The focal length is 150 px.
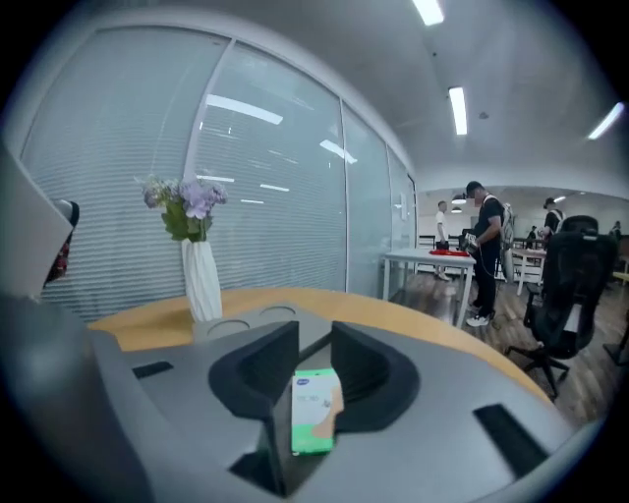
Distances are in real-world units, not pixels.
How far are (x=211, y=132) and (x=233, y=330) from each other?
815 mm

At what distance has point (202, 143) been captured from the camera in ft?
1.584

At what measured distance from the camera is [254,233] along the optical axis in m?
0.688

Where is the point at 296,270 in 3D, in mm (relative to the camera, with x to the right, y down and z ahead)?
(-109, 122, 863)

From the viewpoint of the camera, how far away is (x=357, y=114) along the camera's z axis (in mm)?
1242

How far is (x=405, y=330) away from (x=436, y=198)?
4.382m

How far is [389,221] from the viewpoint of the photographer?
5.781ft

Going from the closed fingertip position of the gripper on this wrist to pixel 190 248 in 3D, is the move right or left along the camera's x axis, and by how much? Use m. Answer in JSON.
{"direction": "left", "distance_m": 0.231}

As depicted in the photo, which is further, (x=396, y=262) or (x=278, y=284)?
(x=396, y=262)

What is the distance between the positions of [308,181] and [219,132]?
56.2 centimetres

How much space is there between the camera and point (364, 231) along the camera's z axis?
1.339 meters

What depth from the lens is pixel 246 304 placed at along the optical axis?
1.421 ft

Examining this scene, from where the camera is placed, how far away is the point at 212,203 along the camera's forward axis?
241mm

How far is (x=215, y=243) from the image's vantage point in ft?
1.890

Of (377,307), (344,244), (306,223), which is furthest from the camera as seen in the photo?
(344,244)

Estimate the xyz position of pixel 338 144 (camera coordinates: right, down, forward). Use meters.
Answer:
(0.196, -0.866, 1.063)

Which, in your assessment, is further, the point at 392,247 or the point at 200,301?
the point at 392,247

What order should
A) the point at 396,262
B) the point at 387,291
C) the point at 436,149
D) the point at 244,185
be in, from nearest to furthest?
the point at 244,185 → the point at 387,291 → the point at 396,262 → the point at 436,149

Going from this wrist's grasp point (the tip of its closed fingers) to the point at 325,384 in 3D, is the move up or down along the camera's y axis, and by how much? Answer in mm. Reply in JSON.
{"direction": "down", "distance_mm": 133}

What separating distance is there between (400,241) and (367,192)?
119.4 centimetres

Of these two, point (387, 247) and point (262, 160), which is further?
point (387, 247)

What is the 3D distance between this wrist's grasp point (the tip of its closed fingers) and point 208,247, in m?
0.266

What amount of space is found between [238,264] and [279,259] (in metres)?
0.220

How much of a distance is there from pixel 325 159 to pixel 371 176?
2.326 ft

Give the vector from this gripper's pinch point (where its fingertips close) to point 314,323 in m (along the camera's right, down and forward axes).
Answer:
(0.006, 0.086, 0.155)

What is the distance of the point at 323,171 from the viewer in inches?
38.15

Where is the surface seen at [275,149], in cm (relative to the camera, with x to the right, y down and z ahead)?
(-21.8, -56.1, 72.3)
